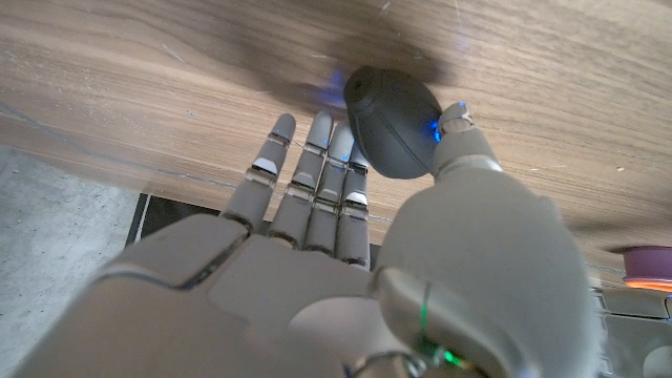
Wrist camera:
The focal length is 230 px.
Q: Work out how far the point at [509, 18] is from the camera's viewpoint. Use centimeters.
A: About 10.5 cm from the camera.
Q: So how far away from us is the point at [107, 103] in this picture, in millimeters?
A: 236 mm or so.
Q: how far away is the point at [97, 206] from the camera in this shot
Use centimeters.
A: Roughly 66.3 cm from the viewpoint.
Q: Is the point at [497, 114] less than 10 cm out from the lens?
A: no
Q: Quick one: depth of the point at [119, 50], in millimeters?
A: The point at [119, 50] sits about 167 mm away.
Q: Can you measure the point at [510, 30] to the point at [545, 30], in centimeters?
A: 1.4 cm or so.
